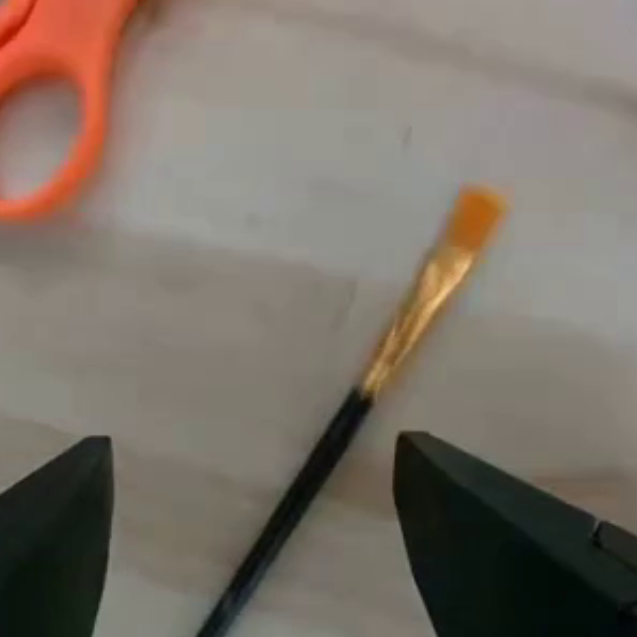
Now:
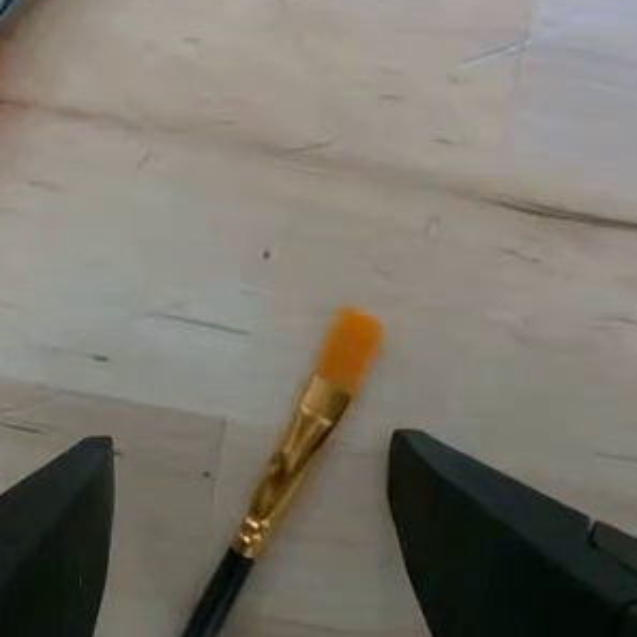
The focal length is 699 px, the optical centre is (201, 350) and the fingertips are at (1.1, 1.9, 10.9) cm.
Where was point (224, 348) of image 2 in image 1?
[361, 216]
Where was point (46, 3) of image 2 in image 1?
out of view
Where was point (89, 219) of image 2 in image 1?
[250, 96]
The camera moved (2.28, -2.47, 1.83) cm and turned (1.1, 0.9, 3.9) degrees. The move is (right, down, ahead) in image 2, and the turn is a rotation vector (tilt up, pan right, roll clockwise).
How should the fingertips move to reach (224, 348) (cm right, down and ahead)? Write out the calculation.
Match in image 1: (361, 216)
Lens distortion: small
Corrected for the turn = (361, 216) rotated by (-1.1, -0.9, -3.9) degrees = (340, 220)
Parallax in y = 220 − 348 = -128 px
Pixels from centre = 220 − 350 = -130 px
Depth = (focal length × move down − pixels from centre × move ahead) / parallax = (699 × (-2.47) − (-130) × 1.83) / (-128) = (-1726.53 − (-237.9)) / (-128) = -1488.63 / (-128) = 11.6 cm
Right of the camera = (x − centre x) × depth / focal length = (224 − 201) × 11.6 / 699 = 0.4 cm
Down from the camera = (y − centre y) × depth / focal length = (348 − 350) × 11.6 / 699 = 0.0 cm
From the fingertips = (right, down, depth) − fingertips = (0.4, 0.0, 11.6) − (1.1, 1.9, 10.9) = (-0.7, -1.9, 0.7) cm
Is that point where the fingertips would close? maybe
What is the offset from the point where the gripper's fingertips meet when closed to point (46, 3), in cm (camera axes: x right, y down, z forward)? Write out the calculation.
Match in image 1: out of view, so can't triangulate
Estimated depth ≈ 11.0 cm
Right of the camera = (x − centre x) × depth / focal length = (46 − 201) × 11.0 / 699 = -2.4 cm
Down from the camera = (y − centre y) × depth / focal length = (3 − 350) × 11.0 / 699 = -5.5 cm
From the fingertips = (right, down, depth) − fingertips = (-2.4, -5.5, 11.0) − (1.1, 1.9, 10.9) = (-3.5, -7.4, 0.1) cm
Is that point where the fingertips would close? no
